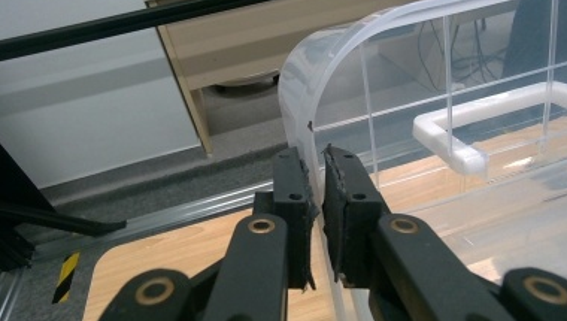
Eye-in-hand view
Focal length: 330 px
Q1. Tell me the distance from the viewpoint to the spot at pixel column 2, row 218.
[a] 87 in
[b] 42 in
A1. b

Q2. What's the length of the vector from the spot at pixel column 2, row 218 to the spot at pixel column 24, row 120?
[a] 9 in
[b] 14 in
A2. b

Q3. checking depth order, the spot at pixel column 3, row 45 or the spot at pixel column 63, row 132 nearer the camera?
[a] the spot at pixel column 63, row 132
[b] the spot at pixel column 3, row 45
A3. b

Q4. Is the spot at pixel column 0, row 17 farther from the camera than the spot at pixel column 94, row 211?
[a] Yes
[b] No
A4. b

